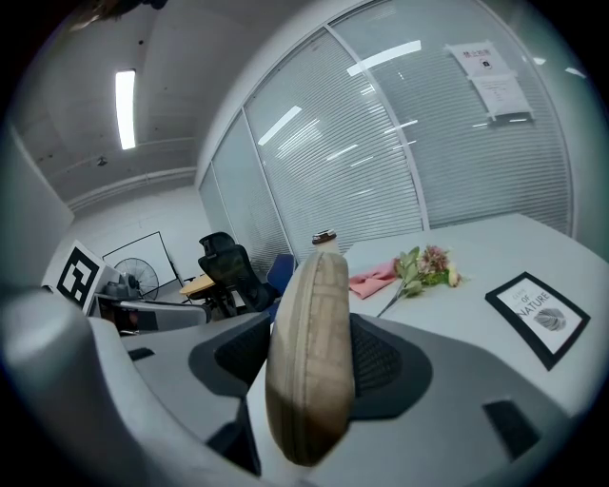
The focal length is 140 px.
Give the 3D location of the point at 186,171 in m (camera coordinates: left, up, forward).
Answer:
(2.393, 1.410, 2.162)

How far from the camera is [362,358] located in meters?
0.071

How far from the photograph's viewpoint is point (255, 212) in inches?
58.85

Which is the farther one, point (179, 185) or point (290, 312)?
point (179, 185)

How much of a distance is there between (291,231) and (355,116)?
967 millimetres

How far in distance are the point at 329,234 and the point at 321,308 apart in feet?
1.327

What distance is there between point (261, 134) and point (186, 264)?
255.9cm

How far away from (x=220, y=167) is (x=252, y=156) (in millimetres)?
833

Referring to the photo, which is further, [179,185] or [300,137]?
[179,185]

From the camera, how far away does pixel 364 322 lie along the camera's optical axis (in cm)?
7.9

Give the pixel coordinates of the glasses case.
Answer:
(309, 354)

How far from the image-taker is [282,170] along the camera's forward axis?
109.0 cm

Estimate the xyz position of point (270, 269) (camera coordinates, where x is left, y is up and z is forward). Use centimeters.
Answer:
(29.8, -21.2, 112.7)

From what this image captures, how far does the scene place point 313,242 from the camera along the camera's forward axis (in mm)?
493

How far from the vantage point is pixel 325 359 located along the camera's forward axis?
2.59 inches

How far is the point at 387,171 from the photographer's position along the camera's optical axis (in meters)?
0.677

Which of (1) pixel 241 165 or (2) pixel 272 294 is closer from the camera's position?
(2) pixel 272 294

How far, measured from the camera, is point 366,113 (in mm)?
610
